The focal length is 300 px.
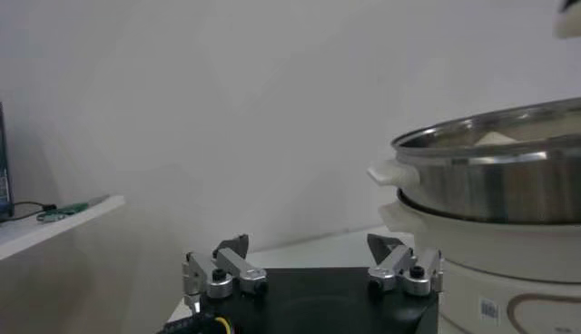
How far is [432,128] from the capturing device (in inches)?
18.60

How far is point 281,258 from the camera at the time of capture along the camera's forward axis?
638mm

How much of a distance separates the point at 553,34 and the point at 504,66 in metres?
0.106

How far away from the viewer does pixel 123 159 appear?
695 mm

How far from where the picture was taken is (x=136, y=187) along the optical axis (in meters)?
0.706

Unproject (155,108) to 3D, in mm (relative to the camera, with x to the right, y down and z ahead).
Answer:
(-311, -138, 670)

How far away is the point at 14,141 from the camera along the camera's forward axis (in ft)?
2.296

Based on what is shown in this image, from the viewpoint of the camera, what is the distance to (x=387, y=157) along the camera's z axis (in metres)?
0.664

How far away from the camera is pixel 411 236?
605 mm

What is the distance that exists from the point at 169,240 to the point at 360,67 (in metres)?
0.602

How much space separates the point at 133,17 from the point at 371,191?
64.6 cm

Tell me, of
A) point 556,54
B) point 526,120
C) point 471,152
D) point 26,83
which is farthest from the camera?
point 26,83

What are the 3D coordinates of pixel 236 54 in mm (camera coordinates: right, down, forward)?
(-122, -247, 640)

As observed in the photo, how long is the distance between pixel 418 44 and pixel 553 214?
482 mm

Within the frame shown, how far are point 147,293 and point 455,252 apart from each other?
738 millimetres

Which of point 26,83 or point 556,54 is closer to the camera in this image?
point 556,54

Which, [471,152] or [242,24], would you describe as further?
[242,24]

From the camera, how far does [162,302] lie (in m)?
0.760

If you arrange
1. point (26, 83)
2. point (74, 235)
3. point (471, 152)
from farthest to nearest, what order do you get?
point (74, 235) → point (26, 83) → point (471, 152)

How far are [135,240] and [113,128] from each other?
0.899ft

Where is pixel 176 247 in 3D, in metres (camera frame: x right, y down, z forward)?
(-0.287, 0.190, 0.730)

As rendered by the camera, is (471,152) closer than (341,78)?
Yes

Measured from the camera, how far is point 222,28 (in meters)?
0.632
